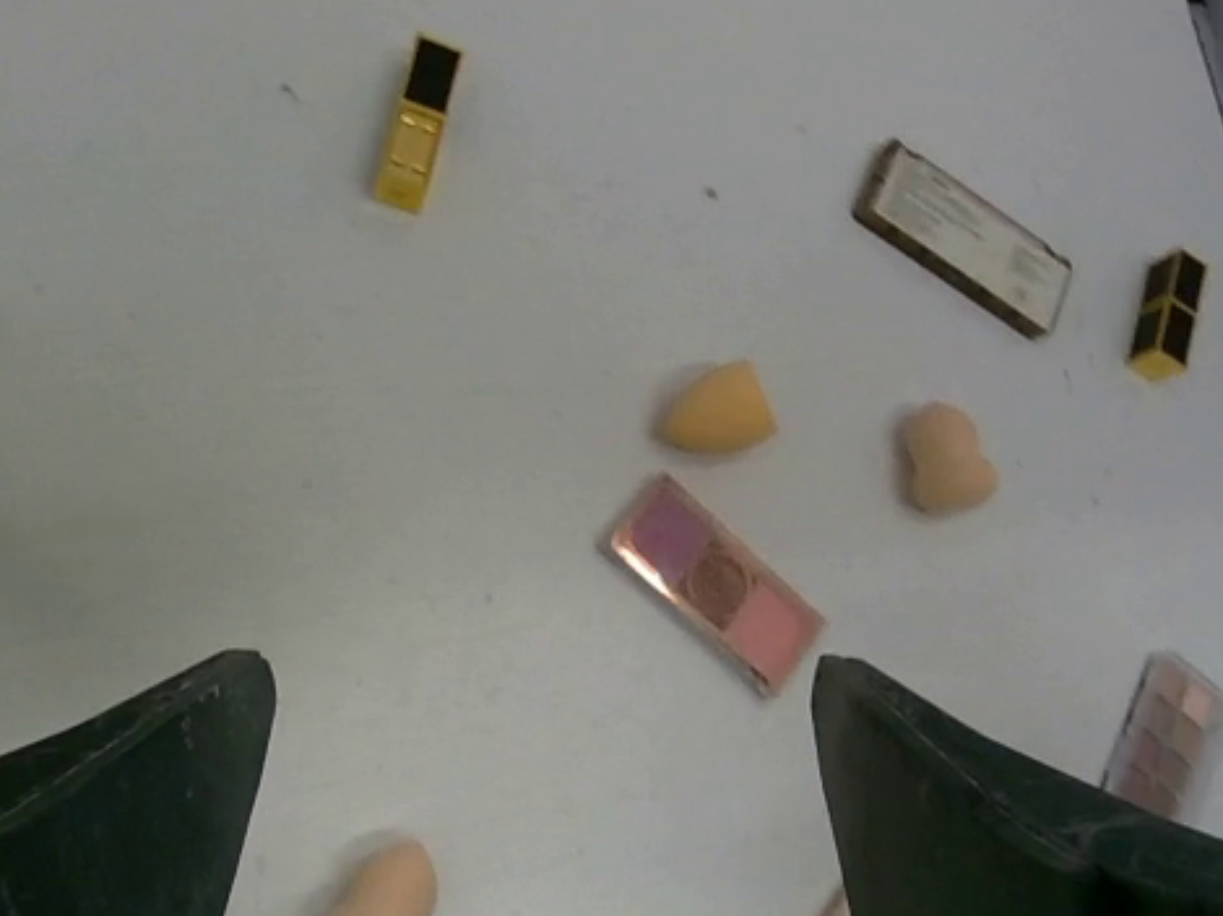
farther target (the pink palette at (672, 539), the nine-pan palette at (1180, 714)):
the nine-pan palette
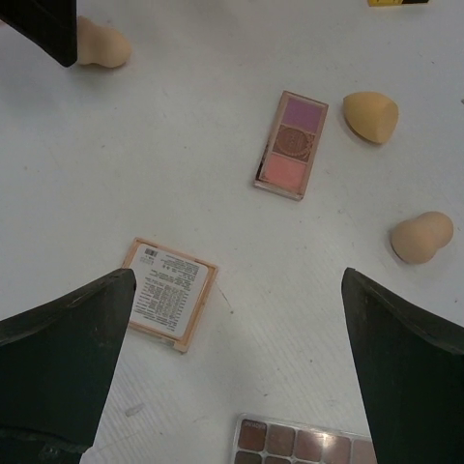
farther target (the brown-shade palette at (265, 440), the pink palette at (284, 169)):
the pink palette
